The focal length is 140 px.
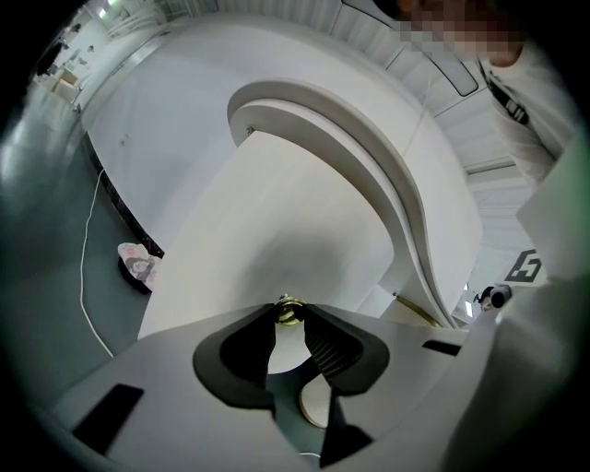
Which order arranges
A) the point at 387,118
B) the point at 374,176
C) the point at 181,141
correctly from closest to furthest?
the point at 374,176
the point at 181,141
the point at 387,118

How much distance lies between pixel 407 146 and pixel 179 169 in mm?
1586

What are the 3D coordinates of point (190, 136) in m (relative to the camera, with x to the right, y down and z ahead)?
(-0.631, -0.592, 0.608)

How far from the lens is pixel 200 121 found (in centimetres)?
60.6

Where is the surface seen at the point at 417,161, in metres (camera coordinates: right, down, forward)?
(0.972, -0.589, 0.819)

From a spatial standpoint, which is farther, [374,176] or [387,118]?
[387,118]

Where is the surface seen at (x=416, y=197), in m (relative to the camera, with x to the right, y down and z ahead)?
(0.130, -0.040, 0.119)

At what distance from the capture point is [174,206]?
2.076ft

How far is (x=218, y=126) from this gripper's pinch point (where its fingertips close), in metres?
0.977

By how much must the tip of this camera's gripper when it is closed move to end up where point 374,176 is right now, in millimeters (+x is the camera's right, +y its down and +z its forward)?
(75, -115, 17)

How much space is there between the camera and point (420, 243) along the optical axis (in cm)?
17.0

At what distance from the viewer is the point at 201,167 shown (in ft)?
2.094

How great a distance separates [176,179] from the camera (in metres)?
0.622

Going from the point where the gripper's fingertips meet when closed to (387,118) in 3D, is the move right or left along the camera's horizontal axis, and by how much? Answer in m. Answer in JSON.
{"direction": "right", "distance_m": 0.704}

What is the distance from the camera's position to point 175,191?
627 millimetres

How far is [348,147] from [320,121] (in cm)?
3.9

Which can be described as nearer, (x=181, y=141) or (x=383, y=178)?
(x=383, y=178)

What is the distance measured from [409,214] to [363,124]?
0.121 metres

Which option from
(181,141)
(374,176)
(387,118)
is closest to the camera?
(374,176)

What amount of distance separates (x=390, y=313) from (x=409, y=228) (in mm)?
624

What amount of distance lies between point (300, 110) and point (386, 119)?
1217 mm

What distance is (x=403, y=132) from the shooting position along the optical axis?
788 mm

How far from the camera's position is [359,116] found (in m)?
0.091

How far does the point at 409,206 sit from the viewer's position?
0.136 meters

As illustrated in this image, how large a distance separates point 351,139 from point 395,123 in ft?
4.141
